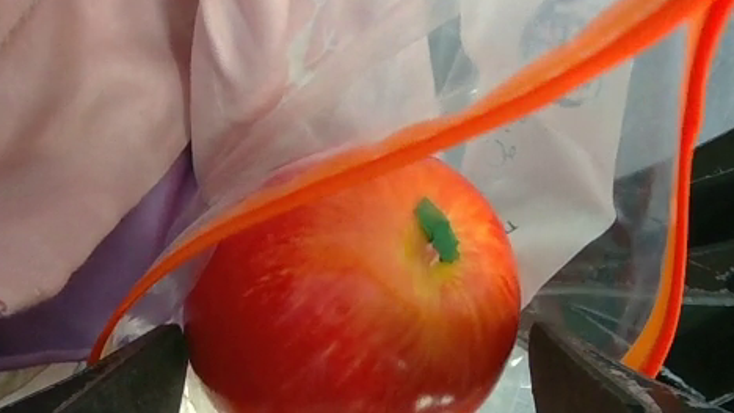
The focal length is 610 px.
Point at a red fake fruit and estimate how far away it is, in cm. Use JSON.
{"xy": [352, 322], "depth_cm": 11.7}
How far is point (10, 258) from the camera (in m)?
0.11
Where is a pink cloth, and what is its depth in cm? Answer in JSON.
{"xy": [57, 32], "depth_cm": 11.7}
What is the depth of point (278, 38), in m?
0.13
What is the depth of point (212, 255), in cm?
12.7
